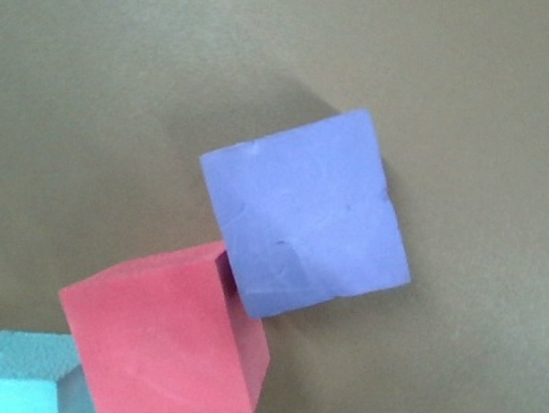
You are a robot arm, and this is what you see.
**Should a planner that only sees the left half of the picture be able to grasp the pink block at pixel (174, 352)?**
yes

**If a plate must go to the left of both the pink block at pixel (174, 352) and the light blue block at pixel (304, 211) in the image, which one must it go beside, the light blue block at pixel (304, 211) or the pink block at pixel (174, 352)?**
the pink block

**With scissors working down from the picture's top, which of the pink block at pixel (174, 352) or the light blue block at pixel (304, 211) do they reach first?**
the light blue block

